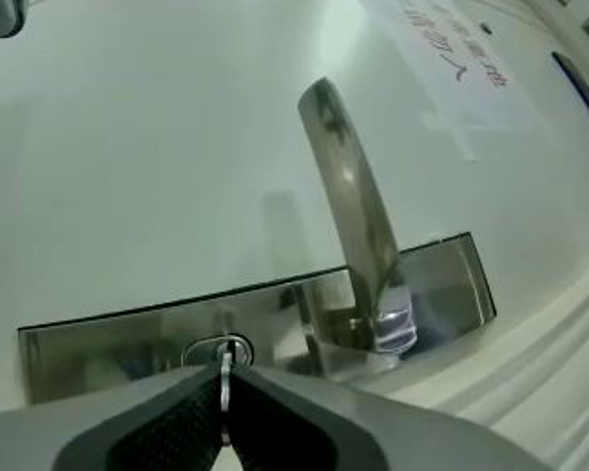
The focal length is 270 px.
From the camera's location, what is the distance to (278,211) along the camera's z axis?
19.4 cm

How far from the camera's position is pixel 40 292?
0.134 metres

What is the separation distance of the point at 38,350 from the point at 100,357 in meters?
0.048

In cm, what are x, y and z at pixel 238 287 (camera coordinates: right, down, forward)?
(-3.5, 3.3, 17.1)

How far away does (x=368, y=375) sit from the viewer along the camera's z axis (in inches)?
6.63

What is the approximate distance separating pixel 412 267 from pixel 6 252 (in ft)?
1.000

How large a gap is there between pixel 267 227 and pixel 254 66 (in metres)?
0.160

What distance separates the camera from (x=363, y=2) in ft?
1.044

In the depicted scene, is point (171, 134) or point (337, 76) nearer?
point (171, 134)

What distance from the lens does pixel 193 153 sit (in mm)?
191

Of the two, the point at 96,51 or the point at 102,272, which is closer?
the point at 102,272

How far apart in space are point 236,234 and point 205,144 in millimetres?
77

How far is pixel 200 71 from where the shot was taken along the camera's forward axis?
0.711 ft

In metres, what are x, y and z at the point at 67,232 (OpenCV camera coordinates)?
(-0.157, -0.002, 0.150)

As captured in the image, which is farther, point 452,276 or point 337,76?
point 337,76

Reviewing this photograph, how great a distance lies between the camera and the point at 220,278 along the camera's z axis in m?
0.170

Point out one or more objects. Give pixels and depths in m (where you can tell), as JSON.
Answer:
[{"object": "small metal key", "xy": [225, 366]}, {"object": "plate", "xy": [100, 334], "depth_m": 0.132}]

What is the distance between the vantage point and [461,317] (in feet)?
0.664
